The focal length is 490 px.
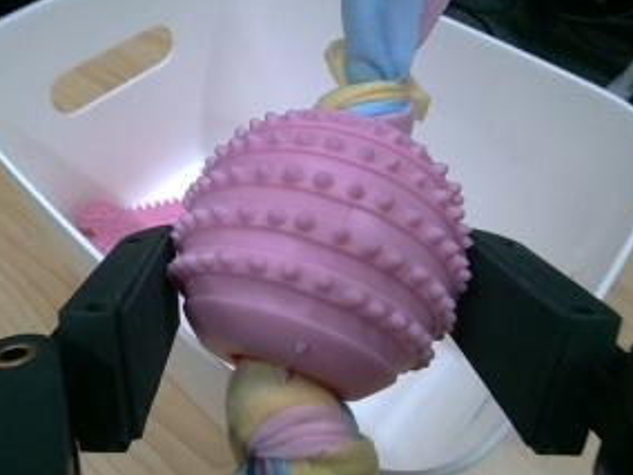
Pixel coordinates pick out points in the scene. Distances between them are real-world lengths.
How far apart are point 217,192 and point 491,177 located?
201mm

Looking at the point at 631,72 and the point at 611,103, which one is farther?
the point at 631,72

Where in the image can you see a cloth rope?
(295, 451)

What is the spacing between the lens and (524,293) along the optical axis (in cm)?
8.1

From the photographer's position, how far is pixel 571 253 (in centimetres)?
22.3

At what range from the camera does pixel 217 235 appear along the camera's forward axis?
0.267ft

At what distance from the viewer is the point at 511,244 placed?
0.318 feet

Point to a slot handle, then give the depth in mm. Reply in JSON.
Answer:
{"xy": [110, 68], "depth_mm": 426}

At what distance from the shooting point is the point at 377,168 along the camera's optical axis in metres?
0.081

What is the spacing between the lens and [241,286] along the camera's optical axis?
3.02 inches

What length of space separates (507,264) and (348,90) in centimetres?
4.4

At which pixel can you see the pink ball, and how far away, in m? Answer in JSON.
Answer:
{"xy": [322, 250], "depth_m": 0.076}

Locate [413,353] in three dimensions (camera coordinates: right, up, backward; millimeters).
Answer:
(16, -20, -83)

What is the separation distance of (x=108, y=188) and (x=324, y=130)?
10.37 inches

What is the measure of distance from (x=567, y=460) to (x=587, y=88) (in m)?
0.185

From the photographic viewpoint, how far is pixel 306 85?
0.997 ft

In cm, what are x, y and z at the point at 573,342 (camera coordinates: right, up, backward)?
(3.7, -1.5, -7.3)

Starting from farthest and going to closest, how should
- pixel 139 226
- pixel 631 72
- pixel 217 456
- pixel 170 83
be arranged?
pixel 631 72
pixel 170 83
pixel 139 226
pixel 217 456

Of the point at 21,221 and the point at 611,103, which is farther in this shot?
the point at 21,221

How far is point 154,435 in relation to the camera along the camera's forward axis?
0.822 feet
